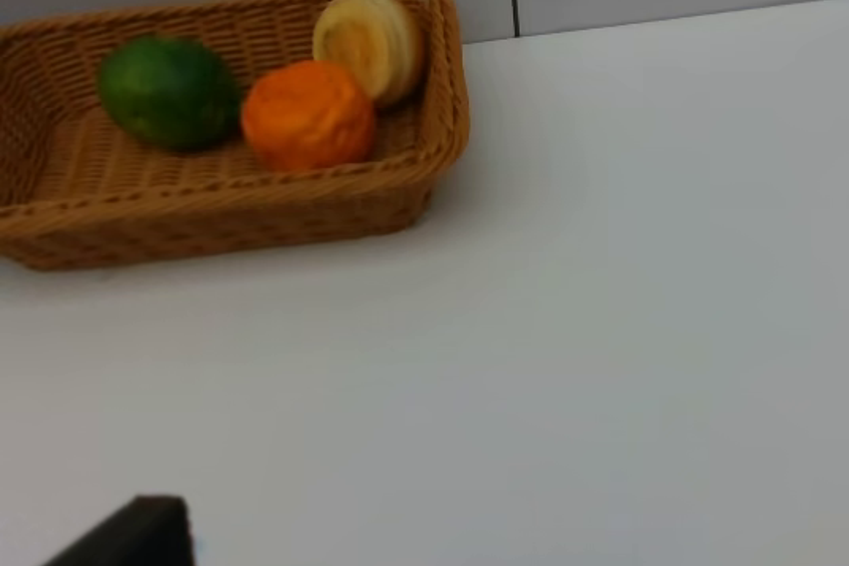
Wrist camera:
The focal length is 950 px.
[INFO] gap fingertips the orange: 44 centimeters.
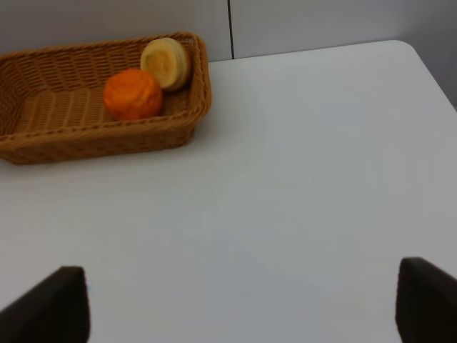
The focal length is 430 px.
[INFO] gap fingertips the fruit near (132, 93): 45 centimeters.
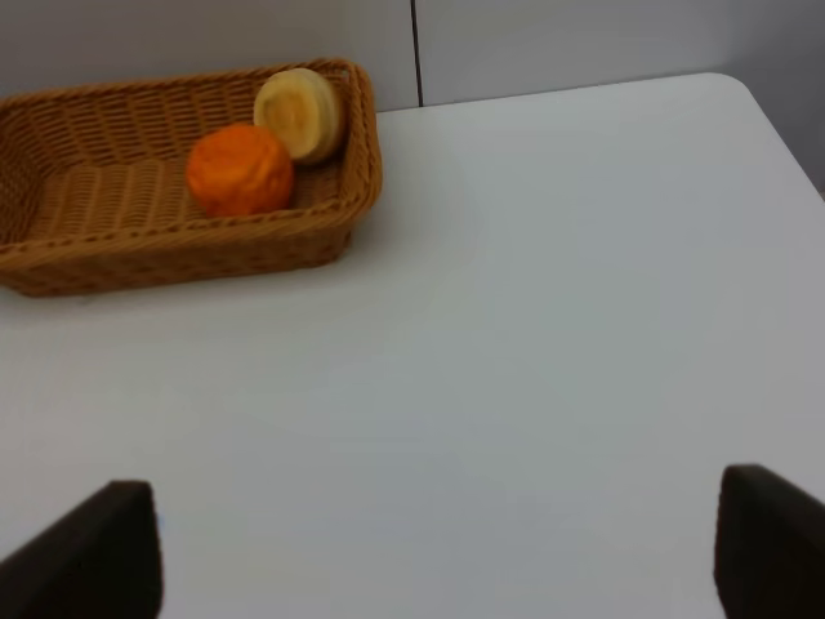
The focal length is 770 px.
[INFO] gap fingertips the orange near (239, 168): 45 centimeters.
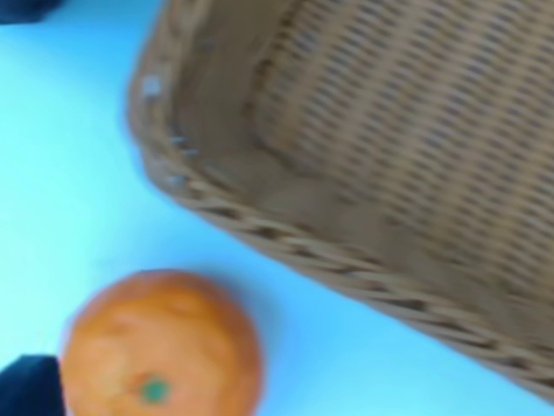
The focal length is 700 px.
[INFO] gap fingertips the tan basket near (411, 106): 18 centimeters.
